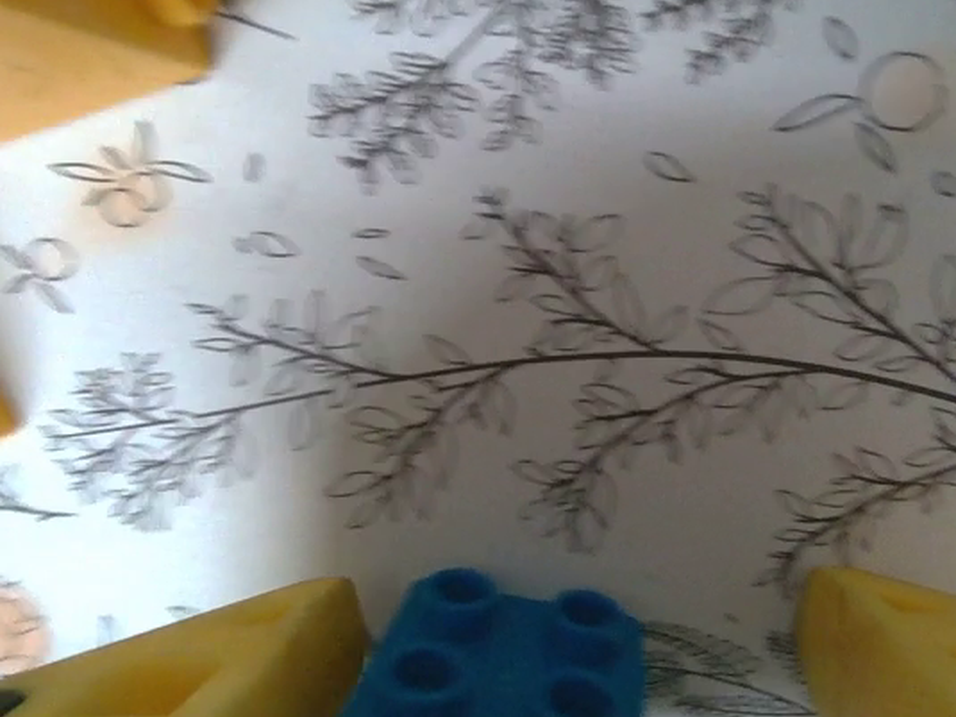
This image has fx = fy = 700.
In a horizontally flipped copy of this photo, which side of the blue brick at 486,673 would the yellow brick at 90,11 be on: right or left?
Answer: right
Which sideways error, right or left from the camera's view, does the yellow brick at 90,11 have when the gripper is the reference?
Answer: left
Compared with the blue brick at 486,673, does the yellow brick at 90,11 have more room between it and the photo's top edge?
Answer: no
